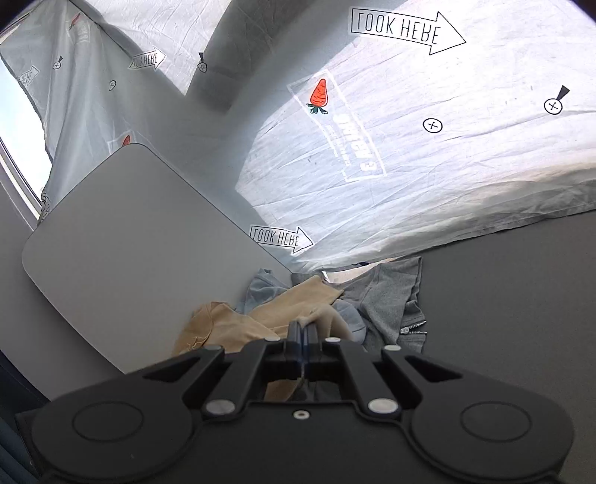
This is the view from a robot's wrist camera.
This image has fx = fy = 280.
Find the tan shirt and give the pixel. Not visible? Then just say "none".

(261, 320)

Point to a zip, then give the depth in mm. Not visible? Then just say "none".

(406, 331), 372 mm

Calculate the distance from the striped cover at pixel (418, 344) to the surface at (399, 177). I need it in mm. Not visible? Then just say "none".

none

Based on this photo, what's the distance between the surface at (290, 365) and the white printed sheet at pixel (410, 149) in mm? Not visible? Then just say "none".

407 mm

